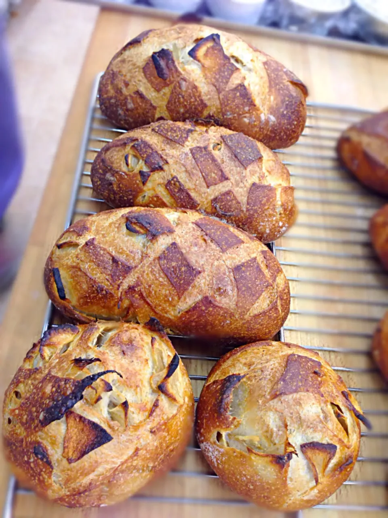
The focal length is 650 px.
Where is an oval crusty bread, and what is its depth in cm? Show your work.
Position in the image: (168, 273)
Edge pixels: (48, 257), (288, 292)
Apparent size = sqrt((288 - 48)^2 + (292 - 257)^2) = 243 px
Physical size ≈ 24.0 cm
Depth = focal length * physical size / apparent size = 650 * 24.0 / 243 = 64.2 cm
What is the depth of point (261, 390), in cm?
58.0
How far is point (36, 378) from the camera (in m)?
0.571
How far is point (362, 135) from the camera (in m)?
0.857
